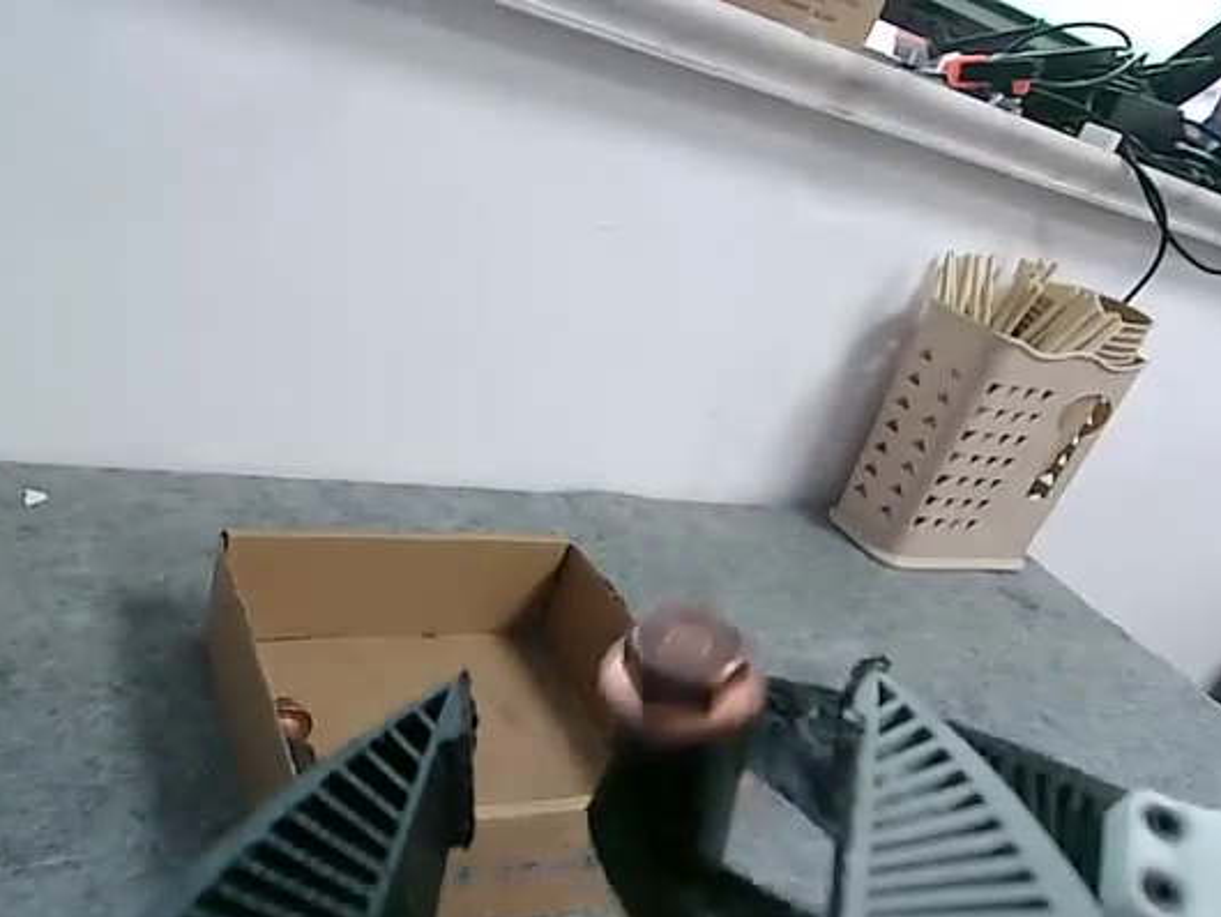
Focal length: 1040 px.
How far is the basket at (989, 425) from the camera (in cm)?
67.0
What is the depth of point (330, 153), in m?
0.462
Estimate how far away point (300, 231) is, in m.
0.476
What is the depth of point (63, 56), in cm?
40.1
